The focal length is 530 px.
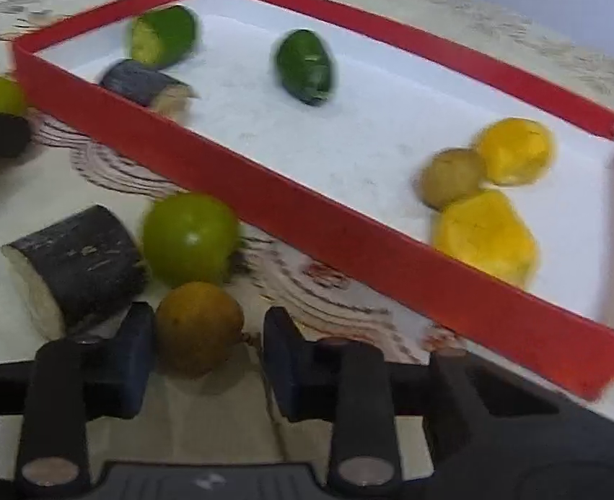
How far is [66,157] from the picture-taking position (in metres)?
0.227

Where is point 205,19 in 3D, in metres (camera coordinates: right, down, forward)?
(-0.070, -0.166, 0.358)

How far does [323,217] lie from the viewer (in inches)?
7.51

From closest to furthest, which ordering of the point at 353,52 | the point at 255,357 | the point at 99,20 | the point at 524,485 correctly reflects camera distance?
the point at 524,485
the point at 255,357
the point at 99,20
the point at 353,52

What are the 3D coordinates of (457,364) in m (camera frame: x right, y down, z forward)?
(0.027, 0.020, 0.091)

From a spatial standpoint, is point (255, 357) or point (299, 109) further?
point (299, 109)

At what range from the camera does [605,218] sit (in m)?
0.265

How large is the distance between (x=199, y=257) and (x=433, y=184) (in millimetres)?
117

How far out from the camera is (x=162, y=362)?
16.2 centimetres

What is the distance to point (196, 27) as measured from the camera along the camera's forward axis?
0.968ft

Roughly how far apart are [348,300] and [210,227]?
0.197 ft

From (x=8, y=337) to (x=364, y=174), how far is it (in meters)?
0.173

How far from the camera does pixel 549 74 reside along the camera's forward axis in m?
0.425

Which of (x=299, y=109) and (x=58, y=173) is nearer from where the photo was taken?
(x=58, y=173)

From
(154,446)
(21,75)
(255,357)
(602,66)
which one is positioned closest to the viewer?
(154,446)

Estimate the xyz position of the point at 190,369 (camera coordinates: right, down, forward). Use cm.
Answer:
(-3.3, 3.5, 15.2)

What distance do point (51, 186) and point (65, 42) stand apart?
4.27 inches

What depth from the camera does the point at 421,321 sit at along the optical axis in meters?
0.200

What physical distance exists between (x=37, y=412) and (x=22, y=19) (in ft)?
1.198

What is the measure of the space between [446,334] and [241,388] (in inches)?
3.17

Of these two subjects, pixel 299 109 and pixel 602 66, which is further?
pixel 602 66

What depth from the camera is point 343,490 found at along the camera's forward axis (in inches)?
2.40

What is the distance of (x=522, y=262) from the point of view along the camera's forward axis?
0.636 ft
